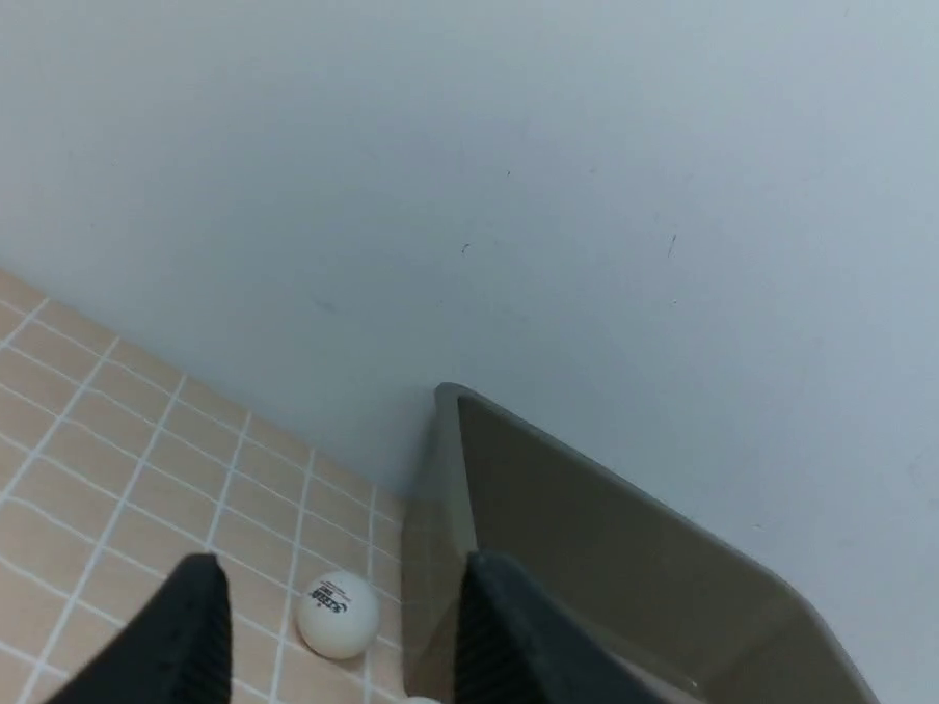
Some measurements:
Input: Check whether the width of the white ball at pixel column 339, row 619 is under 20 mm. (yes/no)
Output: no
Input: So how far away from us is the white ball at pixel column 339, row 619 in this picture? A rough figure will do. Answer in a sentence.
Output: In camera coordinates, the white ball at pixel column 339, row 619 has a depth of 429 mm.
